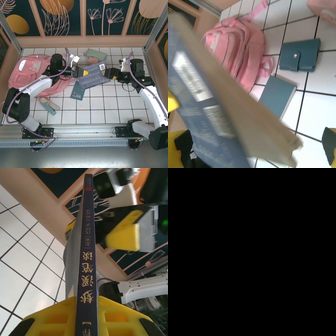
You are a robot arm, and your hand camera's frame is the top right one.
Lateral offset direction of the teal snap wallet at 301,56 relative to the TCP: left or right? right
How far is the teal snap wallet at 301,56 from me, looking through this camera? roughly 34.2 cm
